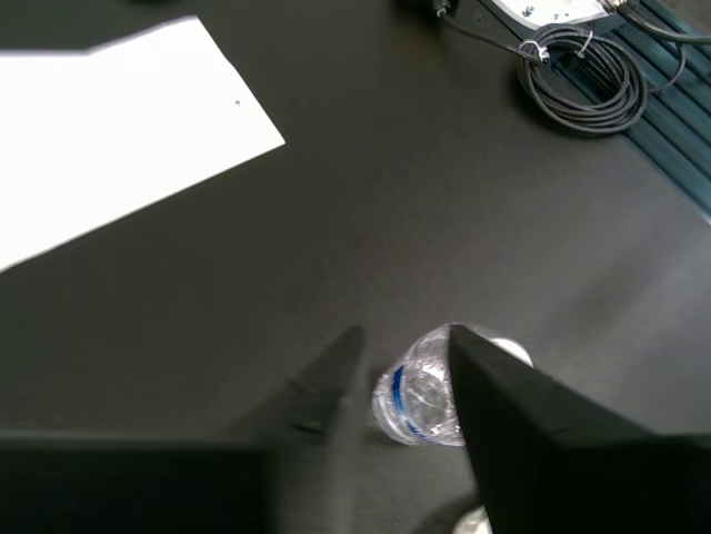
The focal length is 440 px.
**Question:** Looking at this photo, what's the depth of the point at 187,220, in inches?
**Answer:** 15.8

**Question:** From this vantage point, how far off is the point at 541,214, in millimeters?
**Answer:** 458

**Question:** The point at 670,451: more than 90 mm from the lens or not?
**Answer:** No.

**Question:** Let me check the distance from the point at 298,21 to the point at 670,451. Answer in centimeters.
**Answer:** 59.1

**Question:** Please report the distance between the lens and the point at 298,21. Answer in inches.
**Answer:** 20.6

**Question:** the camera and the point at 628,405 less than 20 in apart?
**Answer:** Yes.

